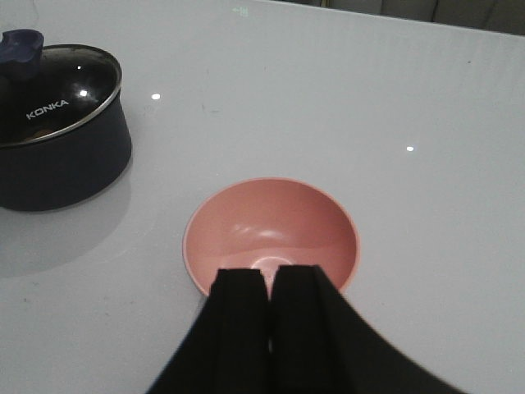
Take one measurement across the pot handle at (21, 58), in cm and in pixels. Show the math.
True size ≈ 5.2 cm
Edges: (21, 29), (21, 80)
Size in pixels = 80 − 29 = 51 px
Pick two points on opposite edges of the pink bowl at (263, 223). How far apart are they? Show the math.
True size ≈ 15.0 cm
Edges: (184, 237), (356, 232)
Size in pixels = √((356 − 184)² + (237 − 232)²) = 172 px
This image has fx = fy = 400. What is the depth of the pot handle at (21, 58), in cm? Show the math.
Distance from the camera = focal length × true size / size in pixels = 400 × 5.2 / 51 = 40.8 cm
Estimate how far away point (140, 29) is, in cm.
72.6
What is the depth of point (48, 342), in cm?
32.7
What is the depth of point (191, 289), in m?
0.358
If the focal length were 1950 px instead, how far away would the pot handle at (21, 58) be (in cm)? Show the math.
Distance from the camera = focal length × true size / size in pixels = 1950 × 5.2 / 51 = 198.8 cm
